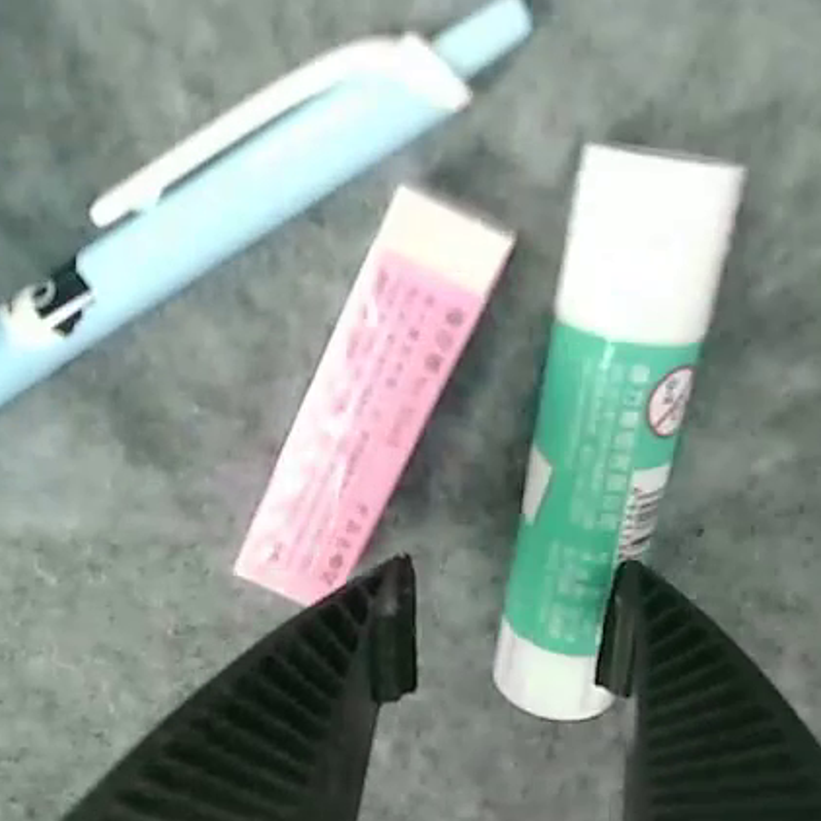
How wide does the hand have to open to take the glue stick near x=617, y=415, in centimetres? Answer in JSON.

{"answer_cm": 2.0}

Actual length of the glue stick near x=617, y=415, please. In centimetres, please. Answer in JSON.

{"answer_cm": 8.4}

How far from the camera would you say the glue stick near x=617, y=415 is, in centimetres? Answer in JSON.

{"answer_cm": 11.5}

